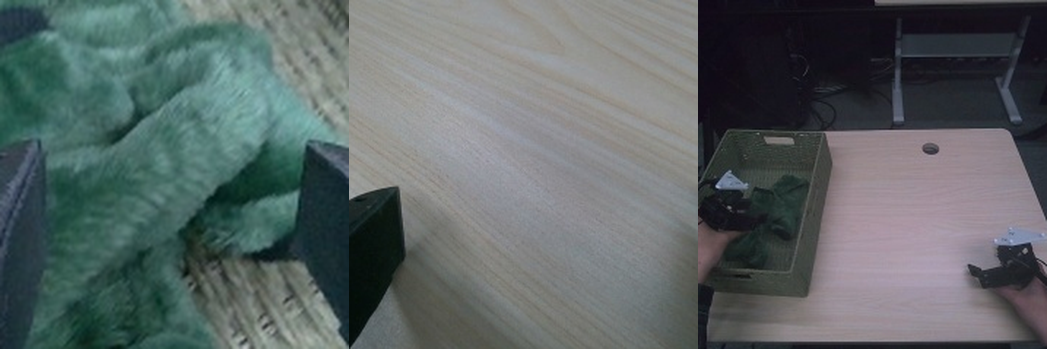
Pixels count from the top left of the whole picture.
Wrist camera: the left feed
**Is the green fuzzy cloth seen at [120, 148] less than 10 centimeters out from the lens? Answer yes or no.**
No

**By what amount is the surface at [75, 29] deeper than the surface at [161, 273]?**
5.2 centimeters

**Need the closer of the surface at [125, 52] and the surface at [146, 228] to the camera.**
The surface at [146, 228]

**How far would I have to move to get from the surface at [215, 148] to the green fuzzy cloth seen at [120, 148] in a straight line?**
2.5 centimeters

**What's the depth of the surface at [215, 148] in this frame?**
15.0 centimeters

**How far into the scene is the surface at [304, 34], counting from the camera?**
22.4 centimeters

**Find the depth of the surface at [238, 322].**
19.0 centimeters

